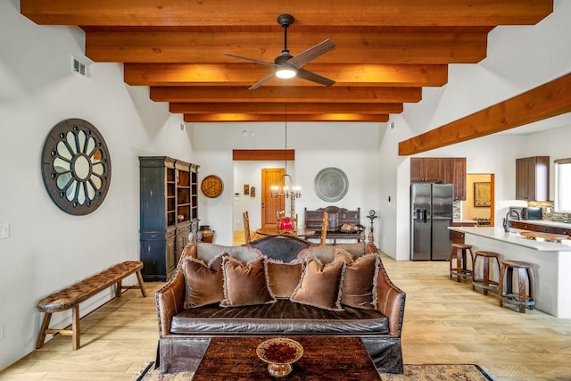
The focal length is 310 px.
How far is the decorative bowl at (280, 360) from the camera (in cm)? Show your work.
Edges: (255, 352), (303, 352)
Physical span ≈ 27.3 cm
Apparent span = 303 - 255 = 48 px
Depth = focal length * physical span / apparent span = 310 * 27.3 / 48 = 176.3 cm
